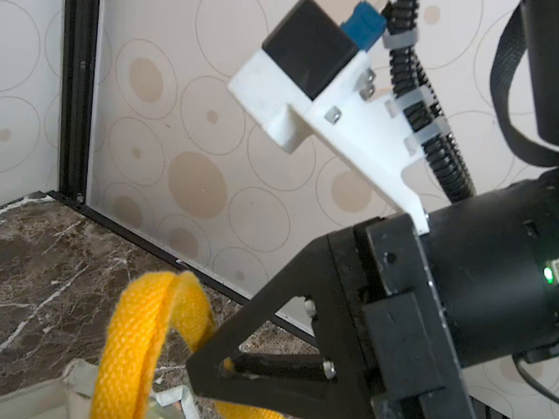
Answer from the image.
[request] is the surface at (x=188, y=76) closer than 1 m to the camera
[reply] Yes
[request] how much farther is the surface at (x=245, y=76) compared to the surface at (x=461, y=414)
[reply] ~0.05 m
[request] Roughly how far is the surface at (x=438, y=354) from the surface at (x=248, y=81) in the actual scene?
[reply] ~0.11 m
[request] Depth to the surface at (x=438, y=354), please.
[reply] ~0.10 m
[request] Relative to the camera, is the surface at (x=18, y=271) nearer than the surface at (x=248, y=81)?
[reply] No
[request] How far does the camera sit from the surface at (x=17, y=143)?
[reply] ~0.61 m
